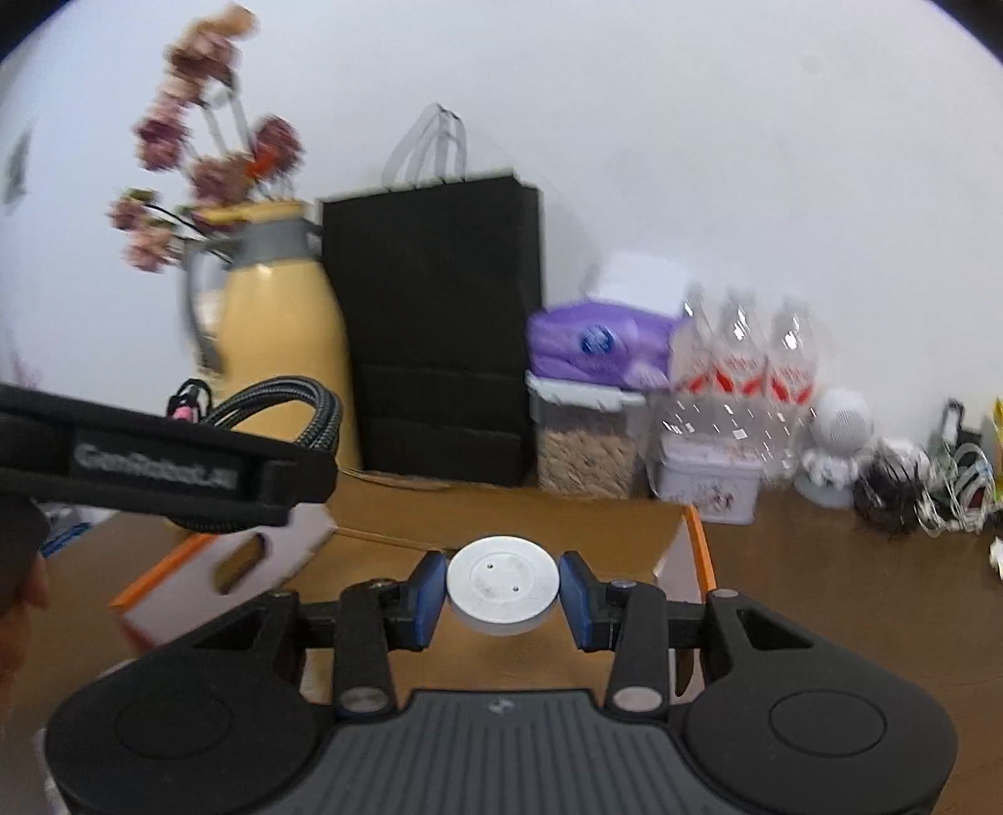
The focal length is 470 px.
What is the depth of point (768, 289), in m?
0.448
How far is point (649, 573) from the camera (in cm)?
34.5
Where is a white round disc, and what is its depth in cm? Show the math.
Location: (503, 581)
Endpoints: (447, 585), (558, 585)
Size in pixels = 558 - 447 = 111 px
Real size: about 3.1 cm
Depth = focal length * real size / size in pixels = 470 * 3.1 / 111 = 13.1 cm
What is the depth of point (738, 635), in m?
0.071
